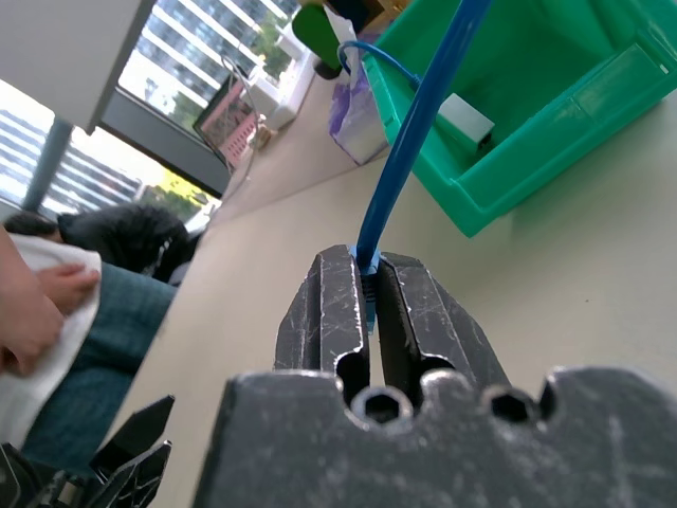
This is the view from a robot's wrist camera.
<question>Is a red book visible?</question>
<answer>no</answer>
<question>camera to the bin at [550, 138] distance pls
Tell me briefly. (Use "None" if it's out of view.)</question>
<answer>About 19.3 centimeters.</answer>
